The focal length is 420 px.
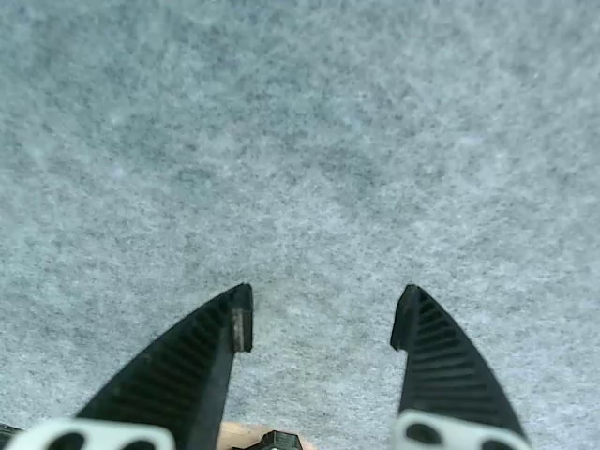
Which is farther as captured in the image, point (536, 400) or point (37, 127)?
point (536, 400)

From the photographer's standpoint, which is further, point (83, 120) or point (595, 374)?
point (595, 374)

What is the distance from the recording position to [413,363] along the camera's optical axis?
94 millimetres

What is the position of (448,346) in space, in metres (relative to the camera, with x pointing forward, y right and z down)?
(0.099, 0.036, 0.029)

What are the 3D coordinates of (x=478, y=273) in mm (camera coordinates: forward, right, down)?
(155, 67, 19)

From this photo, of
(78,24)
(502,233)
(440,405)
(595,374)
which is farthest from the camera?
(595,374)

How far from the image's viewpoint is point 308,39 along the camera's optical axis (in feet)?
0.378

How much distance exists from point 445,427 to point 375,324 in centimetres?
9.8

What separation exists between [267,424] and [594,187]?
0.175m

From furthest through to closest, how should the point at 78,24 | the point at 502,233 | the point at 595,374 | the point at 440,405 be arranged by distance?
the point at 595,374 > the point at 502,233 > the point at 78,24 > the point at 440,405

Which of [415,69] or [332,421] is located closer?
[415,69]

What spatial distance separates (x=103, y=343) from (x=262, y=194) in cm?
10.7

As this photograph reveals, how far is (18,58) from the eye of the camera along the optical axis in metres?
0.123

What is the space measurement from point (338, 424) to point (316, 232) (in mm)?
116

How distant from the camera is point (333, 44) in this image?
11.5 cm

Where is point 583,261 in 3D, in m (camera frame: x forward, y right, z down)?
(0.150, 0.102, 0.014)

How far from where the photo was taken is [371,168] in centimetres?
13.5

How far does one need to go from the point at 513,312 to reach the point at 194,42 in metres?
0.148

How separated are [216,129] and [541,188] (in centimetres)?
10.4

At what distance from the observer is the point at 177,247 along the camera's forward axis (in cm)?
15.6

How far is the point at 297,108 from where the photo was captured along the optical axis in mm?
125

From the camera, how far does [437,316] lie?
10.9 centimetres

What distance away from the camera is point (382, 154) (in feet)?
0.432
